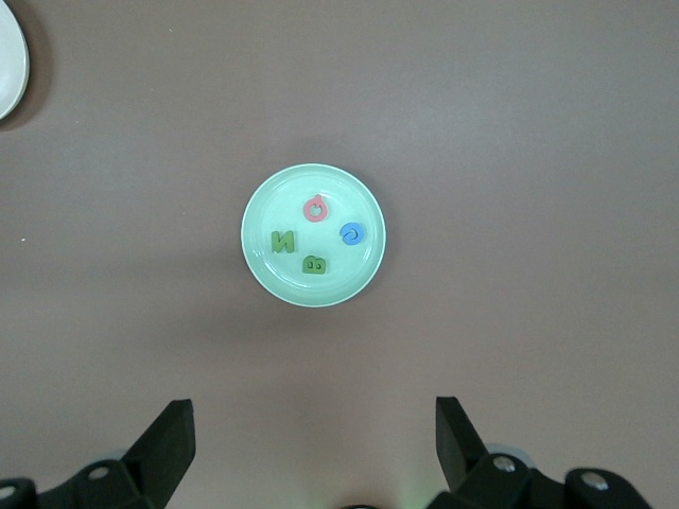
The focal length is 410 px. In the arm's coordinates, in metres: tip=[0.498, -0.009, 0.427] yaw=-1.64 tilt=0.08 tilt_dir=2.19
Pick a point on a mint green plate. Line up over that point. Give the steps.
Mint green plate: at (312, 232)
Where the gripper would land: (350, 248)
Offset right in the image ≈ -0.054 m
Offset up in the image ≈ 0.022 m
Image right, in the arm's axes = (cos(yaw), sin(yaw)) = (cos(-1.64), sin(-1.64)) = (-0.069, -0.998)
Image up, in the arm's axes = (-sin(yaw), cos(yaw)) = (0.998, -0.069)
Move = offset right * image right + offset up * image up = -0.054 * (-0.069, -0.998) + 0.022 * (0.998, -0.069) = (0.026, 0.052) m
Goal = tip + move = (0.498, -0.009) + (0.026, 0.052) = (0.524, 0.043) m
Length of the move = sqrt(0.026^2 + 0.052^2) = 0.058 m
Lined up before the move (within 0.02 m)? 0.058 >= 0.02, so no
